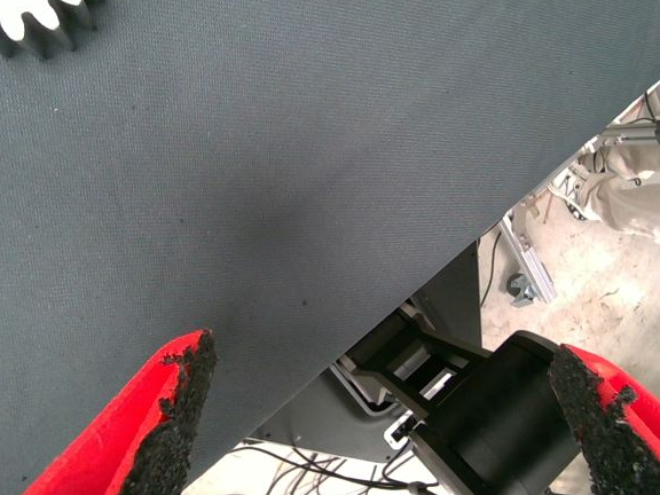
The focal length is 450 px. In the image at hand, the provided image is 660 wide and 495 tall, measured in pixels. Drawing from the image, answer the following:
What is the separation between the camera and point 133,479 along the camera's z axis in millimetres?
64

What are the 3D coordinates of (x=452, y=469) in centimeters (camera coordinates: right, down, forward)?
(11.3, 20.6, 40.8)

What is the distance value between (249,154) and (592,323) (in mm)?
1787

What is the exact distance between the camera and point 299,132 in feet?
0.524

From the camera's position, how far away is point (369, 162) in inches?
6.75

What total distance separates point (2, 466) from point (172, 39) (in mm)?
147

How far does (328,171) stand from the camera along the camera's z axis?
166 millimetres

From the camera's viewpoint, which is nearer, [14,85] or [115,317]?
[14,85]

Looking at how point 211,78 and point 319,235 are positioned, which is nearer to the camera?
point 211,78

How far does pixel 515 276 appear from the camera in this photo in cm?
136.9

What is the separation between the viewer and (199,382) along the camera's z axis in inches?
3.54

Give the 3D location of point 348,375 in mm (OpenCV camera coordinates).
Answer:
(35, 236, 824)

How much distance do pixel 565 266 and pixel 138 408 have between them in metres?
1.651

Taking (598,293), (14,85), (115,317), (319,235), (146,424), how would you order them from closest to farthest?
(146,424)
(14,85)
(115,317)
(319,235)
(598,293)

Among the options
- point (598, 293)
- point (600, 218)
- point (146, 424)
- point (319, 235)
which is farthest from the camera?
point (598, 293)

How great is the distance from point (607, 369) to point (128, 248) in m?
0.136

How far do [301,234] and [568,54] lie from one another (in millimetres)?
145

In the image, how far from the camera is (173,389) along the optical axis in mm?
76

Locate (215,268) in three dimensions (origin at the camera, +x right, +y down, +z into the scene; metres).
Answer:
(-0.040, 0.007, 0.158)

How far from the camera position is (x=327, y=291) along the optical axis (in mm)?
175

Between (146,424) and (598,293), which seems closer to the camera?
(146,424)

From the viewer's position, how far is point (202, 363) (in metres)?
0.091

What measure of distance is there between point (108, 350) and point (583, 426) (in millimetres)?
140
